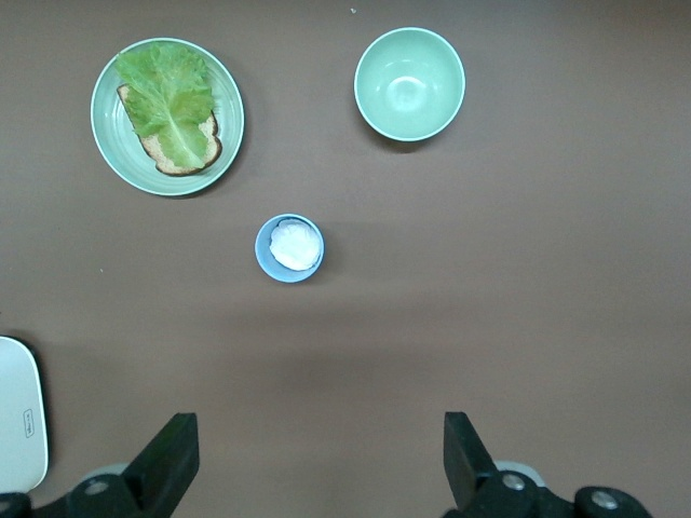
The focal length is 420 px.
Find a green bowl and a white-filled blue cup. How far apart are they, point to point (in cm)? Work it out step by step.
Green bowl: pixel (408, 75), depth ≈ 54.3 cm
White-filled blue cup: pixel (279, 272), depth ≈ 51.9 cm
Gap in the image plane ≈ 30.5 cm
Depth gap = 54.3 − 51.9 = 2.4 cm
Total distance = √(gap in the image plane² + depth gap²) = √(30.5² + 2.4²) = 30.6 cm
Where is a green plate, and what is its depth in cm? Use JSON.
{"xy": [119, 145], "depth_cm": 55.5}
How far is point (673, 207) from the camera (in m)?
0.58
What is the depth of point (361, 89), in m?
0.53
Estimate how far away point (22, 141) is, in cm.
56.9
